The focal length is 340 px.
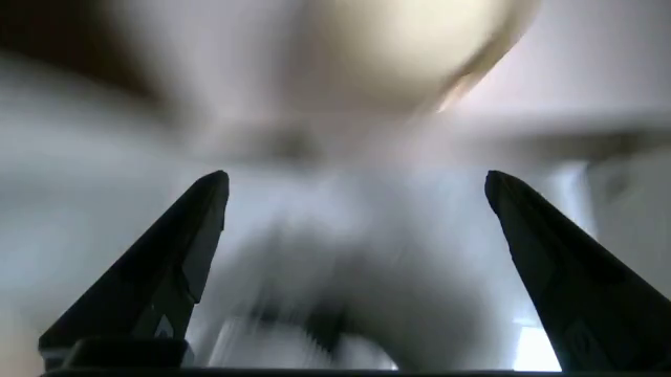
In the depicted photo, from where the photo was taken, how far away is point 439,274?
0.62 m

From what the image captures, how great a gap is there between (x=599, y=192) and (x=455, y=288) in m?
0.28

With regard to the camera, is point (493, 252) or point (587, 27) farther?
point (493, 252)

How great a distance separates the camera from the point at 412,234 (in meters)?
0.63

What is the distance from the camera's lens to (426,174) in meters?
0.53

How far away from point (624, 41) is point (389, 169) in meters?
0.35

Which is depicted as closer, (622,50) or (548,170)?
(622,50)

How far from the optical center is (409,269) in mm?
644

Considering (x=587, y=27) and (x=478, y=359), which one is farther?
(x=478, y=359)

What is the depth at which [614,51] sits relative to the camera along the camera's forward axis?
8.71 inches

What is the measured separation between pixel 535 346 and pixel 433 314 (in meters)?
0.17

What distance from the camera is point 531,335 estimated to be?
1.861ft

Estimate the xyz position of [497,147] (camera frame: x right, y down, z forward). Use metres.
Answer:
(0.232, -0.058, 0.492)

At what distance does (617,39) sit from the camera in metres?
0.22

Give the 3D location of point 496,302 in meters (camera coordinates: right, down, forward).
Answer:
(0.276, 0.197, 0.588)

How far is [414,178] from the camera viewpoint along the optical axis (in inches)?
21.21

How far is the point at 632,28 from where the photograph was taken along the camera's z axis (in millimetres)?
218

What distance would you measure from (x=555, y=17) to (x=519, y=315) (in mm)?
502

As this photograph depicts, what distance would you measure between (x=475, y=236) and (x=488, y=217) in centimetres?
4.1

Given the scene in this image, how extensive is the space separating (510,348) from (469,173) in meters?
0.32

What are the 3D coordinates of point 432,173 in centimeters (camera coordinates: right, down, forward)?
(14.9, -2.2, 52.9)
